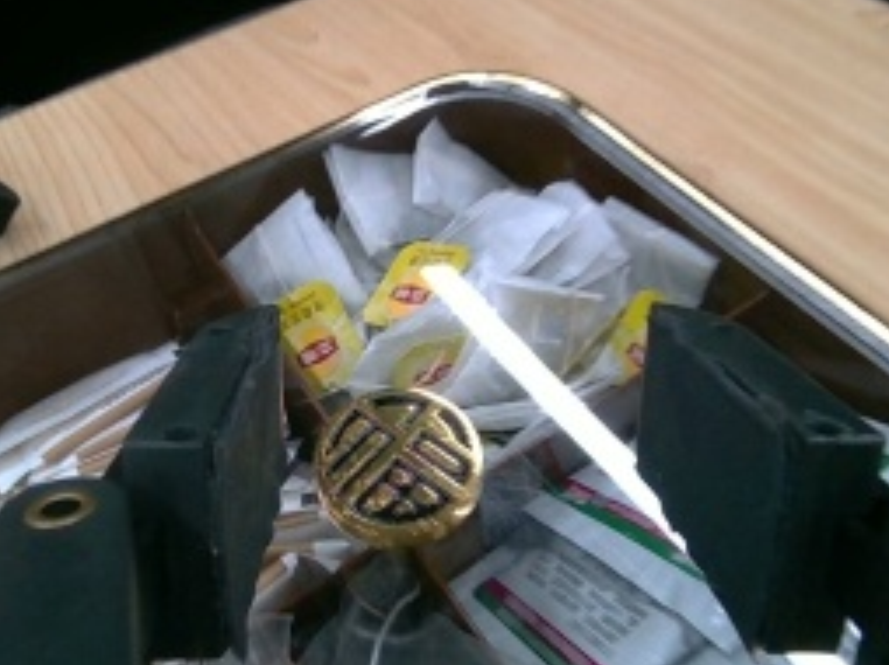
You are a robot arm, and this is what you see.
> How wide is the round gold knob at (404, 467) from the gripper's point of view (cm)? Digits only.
3.3
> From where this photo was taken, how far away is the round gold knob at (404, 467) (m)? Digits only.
0.148
